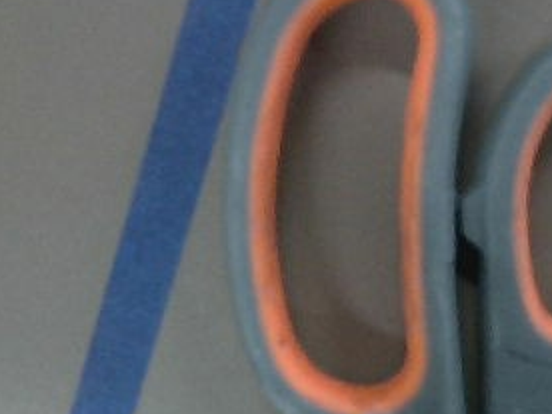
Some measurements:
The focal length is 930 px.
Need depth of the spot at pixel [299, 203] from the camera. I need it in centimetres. 14.8
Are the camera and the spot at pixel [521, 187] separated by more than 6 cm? yes
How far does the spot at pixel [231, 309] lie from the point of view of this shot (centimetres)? 14.9
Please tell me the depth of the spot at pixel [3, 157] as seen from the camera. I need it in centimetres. 15.3
